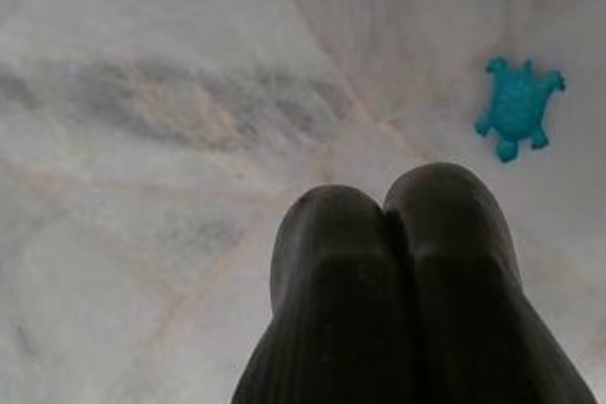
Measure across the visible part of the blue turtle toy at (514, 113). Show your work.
Real span ≈ 9.2 cm
Edges: (500, 160), (530, 62)
Apparent span = sqrt((530 - 500)^2 + (160 - 62)^2) = 102 px
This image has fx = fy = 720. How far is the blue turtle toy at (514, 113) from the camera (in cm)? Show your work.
Distance from the camera = focal length * real span / apparent span = 720 * 9.2 / 102 = 64.9 cm
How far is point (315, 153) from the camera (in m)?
0.666
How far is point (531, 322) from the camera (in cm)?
6.7
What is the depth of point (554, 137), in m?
0.645
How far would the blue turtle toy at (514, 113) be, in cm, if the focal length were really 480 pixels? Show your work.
Distance from the camera = focal length * real span / apparent span = 480 * 9.2 / 102 = 43.3 cm
